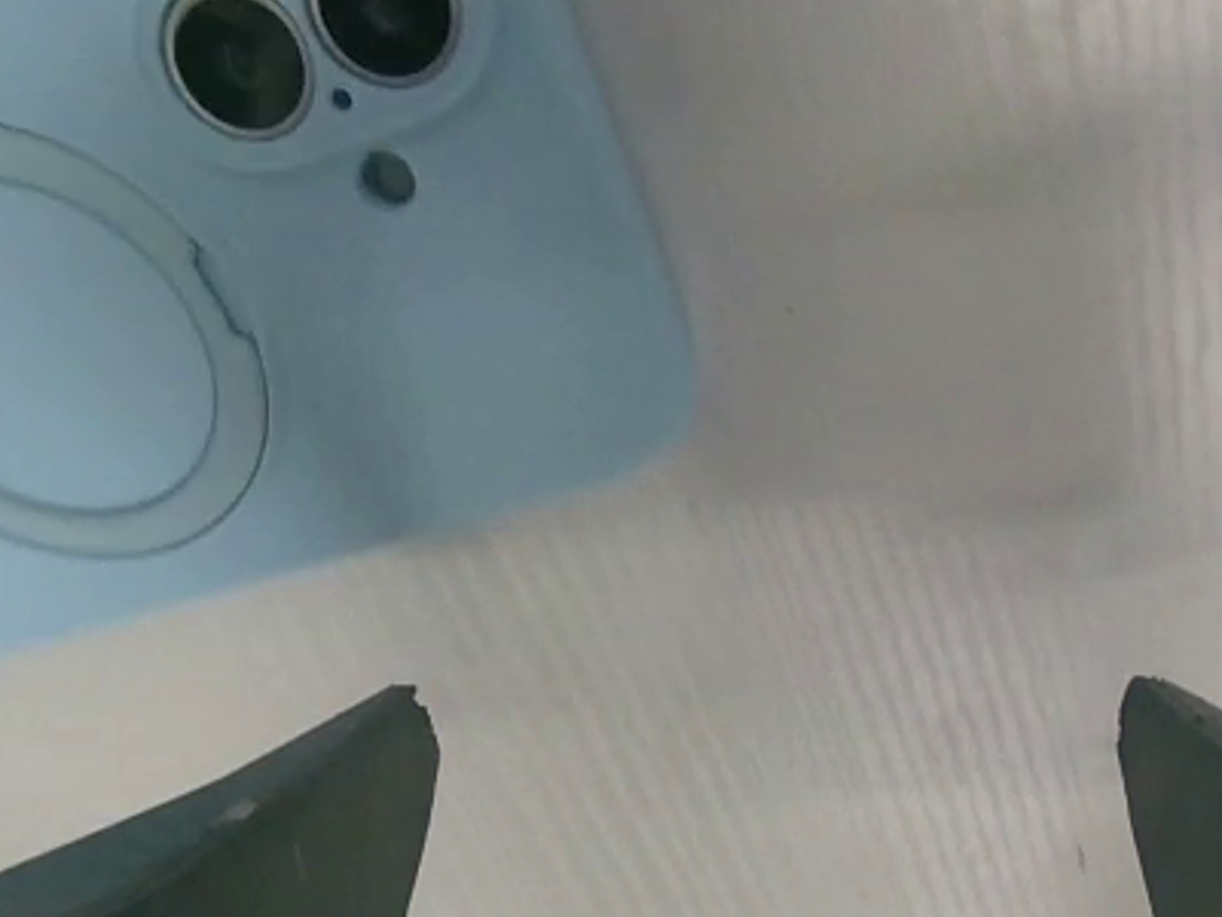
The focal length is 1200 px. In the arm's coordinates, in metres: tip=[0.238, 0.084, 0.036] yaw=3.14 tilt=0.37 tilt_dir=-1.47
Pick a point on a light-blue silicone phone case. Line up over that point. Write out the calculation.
Light-blue silicone phone case: pixel (135, 365)
Where the gripper would land: (786, 609)
Gap right in the image ~ -0.083 m
Gap up in the image ~ 0.037 m
Image right, in the arm's axes = (cos(yaw), sin(yaw)) = (cos(3.14), sin(3.14)) = (-1.000, 0.002)
Image up, in the arm's axes = (-sin(yaw), cos(yaw)) = (-0.002, -1.000)
Move = gap right * image right + gap up * image up = -0.083 * (-1.000, 0.002) + 0.037 * (-0.002, -1.000) = (0.083, -0.037) m
New position = tip + move = (0.238, 0.084) + (0.083, -0.037) = (0.321, 0.047) m
Length of the move = sqrt(0.083**2 + (-0.037)**2) = 0.091 m
Lined up to begin with (within 0.02 m)? 0.091 >= 0.02, so no
